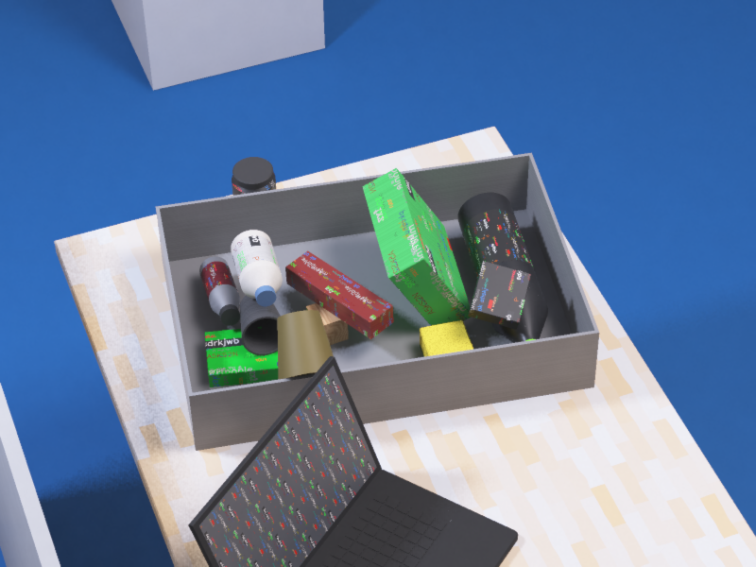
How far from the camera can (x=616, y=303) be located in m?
4.022

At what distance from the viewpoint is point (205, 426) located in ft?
9.593

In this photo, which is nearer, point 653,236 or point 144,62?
point 653,236

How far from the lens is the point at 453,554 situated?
2805mm

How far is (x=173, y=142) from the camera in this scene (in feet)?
14.370

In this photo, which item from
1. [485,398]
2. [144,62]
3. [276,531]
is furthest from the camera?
[144,62]

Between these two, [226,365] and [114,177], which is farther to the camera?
[114,177]

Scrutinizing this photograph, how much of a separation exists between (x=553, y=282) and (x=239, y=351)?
511 mm

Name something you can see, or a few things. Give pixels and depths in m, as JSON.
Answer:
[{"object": "bottle", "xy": [256, 266], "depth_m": 3.017}]

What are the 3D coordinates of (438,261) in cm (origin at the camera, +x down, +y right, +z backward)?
(-3.3, 9.0, -306.3)

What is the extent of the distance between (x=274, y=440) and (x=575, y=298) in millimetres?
575

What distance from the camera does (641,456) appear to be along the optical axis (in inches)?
115.66

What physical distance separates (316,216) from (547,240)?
368mm

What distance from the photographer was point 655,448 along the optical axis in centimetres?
294.9

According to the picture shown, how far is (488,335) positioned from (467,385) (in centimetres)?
15.7

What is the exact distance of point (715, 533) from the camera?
9.314ft

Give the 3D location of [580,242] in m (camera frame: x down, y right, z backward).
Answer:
(-0.084, 0.414, -4.146)

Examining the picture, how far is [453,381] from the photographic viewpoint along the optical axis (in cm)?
296.0
